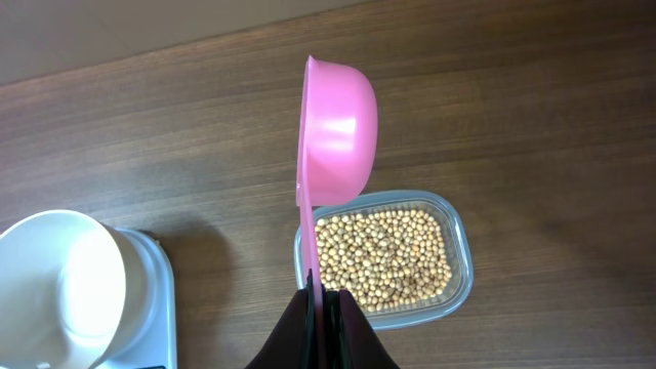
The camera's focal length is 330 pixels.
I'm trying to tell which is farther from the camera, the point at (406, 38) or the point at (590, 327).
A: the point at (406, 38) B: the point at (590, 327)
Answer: A
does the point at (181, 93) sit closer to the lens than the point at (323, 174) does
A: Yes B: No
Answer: B
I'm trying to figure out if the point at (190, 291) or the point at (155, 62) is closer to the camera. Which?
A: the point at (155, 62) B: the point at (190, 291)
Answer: B
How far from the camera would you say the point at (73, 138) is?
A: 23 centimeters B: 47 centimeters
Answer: B
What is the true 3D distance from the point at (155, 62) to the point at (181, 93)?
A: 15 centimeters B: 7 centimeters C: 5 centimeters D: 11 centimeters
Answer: B
